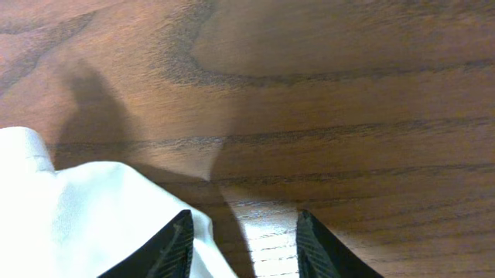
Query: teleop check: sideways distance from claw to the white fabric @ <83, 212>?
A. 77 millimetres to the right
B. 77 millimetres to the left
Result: B.
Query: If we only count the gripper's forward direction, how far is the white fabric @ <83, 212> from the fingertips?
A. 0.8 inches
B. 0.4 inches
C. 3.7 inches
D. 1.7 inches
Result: A.
